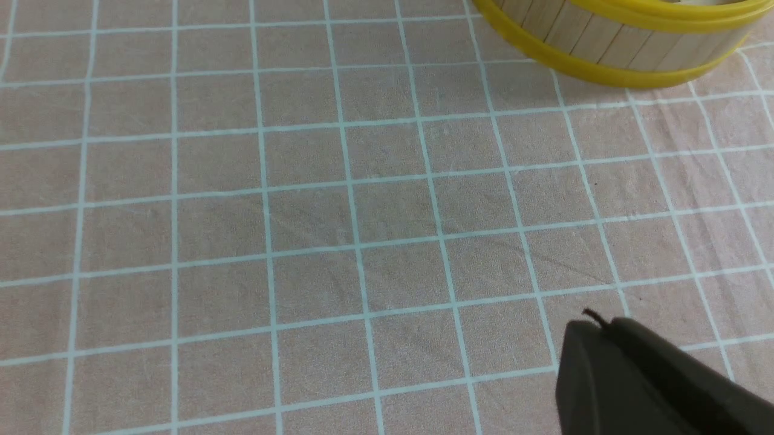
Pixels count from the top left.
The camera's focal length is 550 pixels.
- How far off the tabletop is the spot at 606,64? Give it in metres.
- 0.018 meters.
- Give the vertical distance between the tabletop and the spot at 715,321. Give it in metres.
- 0.000 meters.
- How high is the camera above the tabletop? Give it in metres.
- 0.282 meters.
